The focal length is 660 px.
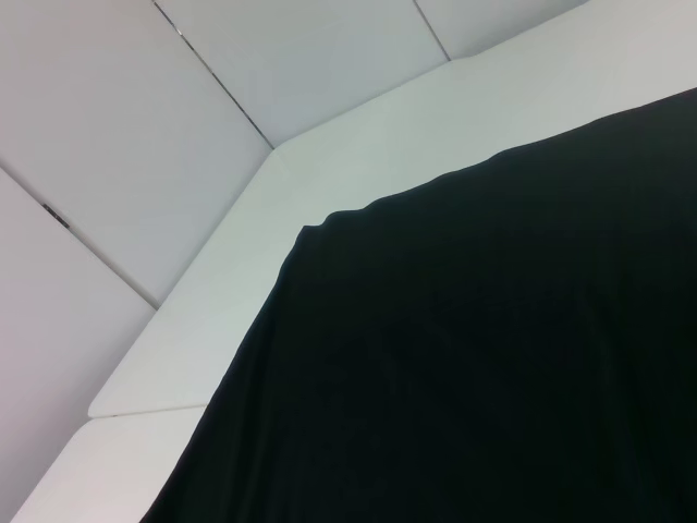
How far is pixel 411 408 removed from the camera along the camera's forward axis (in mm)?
472

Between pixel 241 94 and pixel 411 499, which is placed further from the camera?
pixel 241 94

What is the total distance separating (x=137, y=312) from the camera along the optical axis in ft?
3.20

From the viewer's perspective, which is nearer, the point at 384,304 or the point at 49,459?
the point at 384,304

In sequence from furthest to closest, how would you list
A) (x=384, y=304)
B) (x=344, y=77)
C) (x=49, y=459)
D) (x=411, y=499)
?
(x=344, y=77) → (x=49, y=459) → (x=384, y=304) → (x=411, y=499)

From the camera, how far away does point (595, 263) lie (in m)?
0.46

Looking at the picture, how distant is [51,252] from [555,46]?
69.7 cm

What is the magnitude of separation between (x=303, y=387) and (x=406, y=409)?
12.7 centimetres

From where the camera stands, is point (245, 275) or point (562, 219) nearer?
point (562, 219)

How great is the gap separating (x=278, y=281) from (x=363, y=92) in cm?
45.0

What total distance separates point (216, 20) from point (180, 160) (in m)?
0.23

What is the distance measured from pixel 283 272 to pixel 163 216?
1.193 feet

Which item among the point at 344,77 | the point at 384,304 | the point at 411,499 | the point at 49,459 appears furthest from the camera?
the point at 344,77

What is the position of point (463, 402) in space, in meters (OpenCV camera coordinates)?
(0.072, 0.094, 0.443)

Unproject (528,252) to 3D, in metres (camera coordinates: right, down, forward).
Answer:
(0.135, -0.008, 0.515)

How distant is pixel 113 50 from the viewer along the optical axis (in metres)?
1.02

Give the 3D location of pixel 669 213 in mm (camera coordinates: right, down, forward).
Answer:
(214, -34, 454)

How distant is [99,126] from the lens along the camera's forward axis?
0.98m

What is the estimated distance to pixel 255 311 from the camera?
30.38 inches

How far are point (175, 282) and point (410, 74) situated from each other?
486 millimetres

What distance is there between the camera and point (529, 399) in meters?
0.41

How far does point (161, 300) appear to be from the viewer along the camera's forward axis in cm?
101.1

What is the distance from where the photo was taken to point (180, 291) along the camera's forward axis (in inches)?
39.17
